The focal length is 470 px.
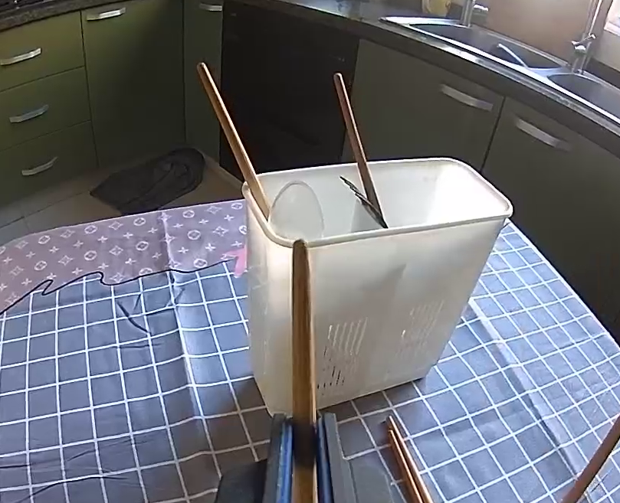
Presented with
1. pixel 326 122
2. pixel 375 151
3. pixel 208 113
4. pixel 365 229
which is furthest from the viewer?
pixel 208 113

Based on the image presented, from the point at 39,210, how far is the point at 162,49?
779 mm

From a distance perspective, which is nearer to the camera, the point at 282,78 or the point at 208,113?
the point at 282,78

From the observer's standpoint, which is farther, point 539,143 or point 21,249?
point 539,143

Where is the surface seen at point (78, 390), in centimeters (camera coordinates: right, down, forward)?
(-16.9, 9.7, 30.4)

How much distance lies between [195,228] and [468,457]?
325 mm

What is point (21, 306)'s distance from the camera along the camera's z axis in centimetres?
35.9

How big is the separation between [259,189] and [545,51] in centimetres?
126.9

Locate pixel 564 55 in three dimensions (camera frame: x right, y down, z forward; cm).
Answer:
(70.6, -57.4, 110.7)

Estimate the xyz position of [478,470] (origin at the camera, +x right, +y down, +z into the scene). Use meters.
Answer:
(0.118, 0.148, 0.285)

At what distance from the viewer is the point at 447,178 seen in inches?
11.35

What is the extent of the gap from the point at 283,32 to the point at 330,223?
45.72 inches

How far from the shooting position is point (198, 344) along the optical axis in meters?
0.350

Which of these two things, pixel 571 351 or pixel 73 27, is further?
pixel 73 27

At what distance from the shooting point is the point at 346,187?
0.866 feet

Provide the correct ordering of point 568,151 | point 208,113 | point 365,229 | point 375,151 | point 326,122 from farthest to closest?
point 208,113 > point 326,122 > point 375,151 > point 568,151 > point 365,229

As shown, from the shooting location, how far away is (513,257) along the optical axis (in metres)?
0.481

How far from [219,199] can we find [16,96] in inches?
33.91

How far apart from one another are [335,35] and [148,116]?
95.5 centimetres

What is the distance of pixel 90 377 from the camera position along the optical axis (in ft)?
1.029

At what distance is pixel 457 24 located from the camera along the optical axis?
122.4cm

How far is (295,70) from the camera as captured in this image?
127.4cm

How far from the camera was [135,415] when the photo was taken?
295mm
